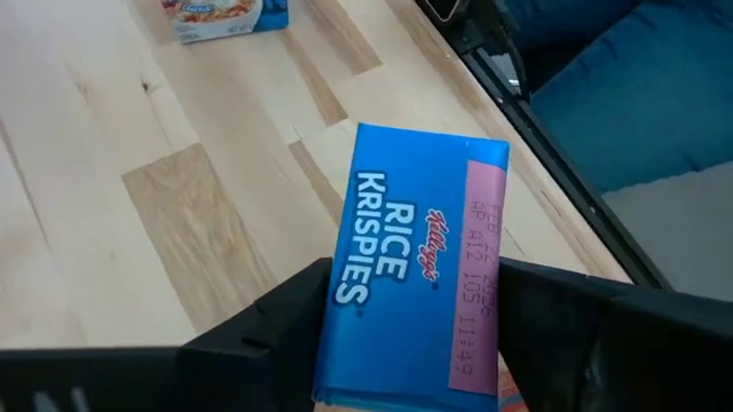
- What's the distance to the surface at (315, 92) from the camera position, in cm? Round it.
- Looks like 25 cm.
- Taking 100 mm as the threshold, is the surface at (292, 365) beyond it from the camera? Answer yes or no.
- no
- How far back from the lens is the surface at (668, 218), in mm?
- Somewhere near 1105 mm.
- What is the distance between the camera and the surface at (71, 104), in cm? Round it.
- Roughly 22 cm from the viewpoint.
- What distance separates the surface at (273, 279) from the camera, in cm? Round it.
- 20 cm, roughly.
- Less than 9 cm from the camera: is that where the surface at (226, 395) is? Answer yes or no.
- yes
